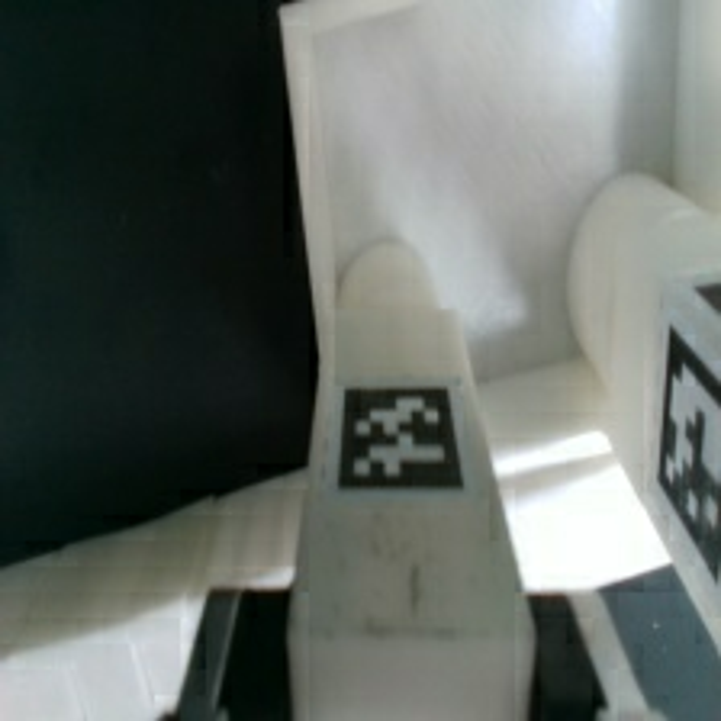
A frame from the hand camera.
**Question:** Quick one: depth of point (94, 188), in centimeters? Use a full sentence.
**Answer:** The estimated depth of point (94, 188) from the camera is 14.1 cm.

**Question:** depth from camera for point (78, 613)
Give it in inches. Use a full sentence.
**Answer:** The z-distance from the camera to point (78, 613) is 5.1 in.

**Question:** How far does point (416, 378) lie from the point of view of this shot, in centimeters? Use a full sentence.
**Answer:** The camera sees point (416, 378) at a depth of 9.2 cm.

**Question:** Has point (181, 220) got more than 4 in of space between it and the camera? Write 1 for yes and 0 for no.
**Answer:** 1

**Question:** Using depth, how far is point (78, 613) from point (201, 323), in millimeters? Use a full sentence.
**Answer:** distance from point (78, 613) to point (201, 323) is roughly 53 mm

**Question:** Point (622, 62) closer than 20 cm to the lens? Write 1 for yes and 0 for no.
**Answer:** 1

